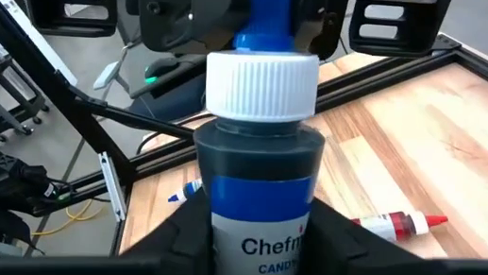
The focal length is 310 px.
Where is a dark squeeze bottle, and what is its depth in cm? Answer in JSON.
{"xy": [260, 147], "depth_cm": 6.8}
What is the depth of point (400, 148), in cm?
50.1
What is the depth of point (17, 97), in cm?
359.9
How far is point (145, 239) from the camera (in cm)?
6.6
